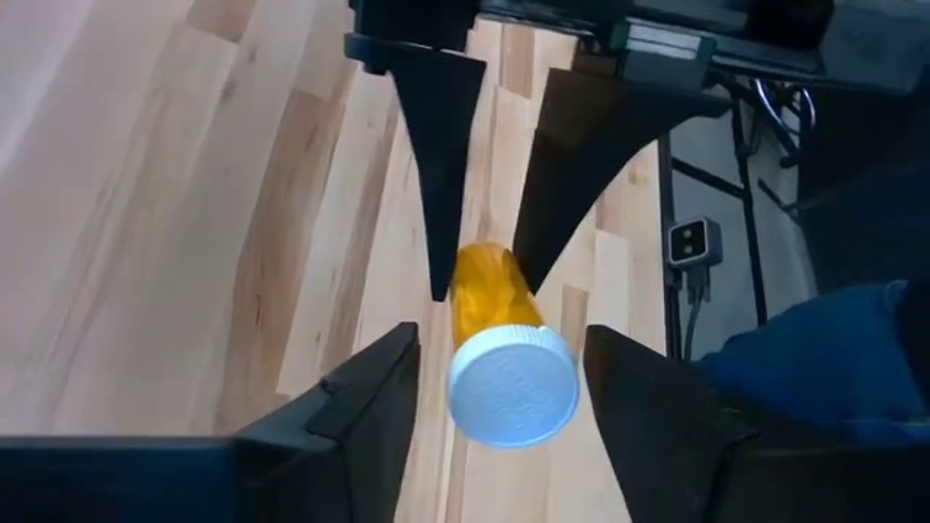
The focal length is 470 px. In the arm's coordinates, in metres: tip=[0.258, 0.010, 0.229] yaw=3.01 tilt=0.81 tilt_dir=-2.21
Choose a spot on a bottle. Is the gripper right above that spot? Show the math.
Bottle: pixel (502, 356)
Where the gripper would land: (511, 347)
Gap right in the picture ≈ -0.008 m
Gap up in the picture ≈ -0.003 m
Picture right, in the arm's axes = (cos(yaw), sin(yaw)) = (cos(3.01), sin(3.01)) = (-0.991, 0.131)
Picture up, in the arm's axes = (-sin(yaw), cos(yaw)) = (-0.131, -0.991)
Move = gap right × picture right + gap up × picture up = -0.008 × (-0.991, 0.131) + (-0.003) × (-0.131, -0.991) = (0.008, 0.002) m
Target = tip + move = (0.258, 0.010) + (0.008, 0.002) = (0.266, 0.012) m
Length of the move = √(0.008² + 0.002²) = 0.008 m
Lined up (within 0.02 m)? 0.008 < 0.02, so yes
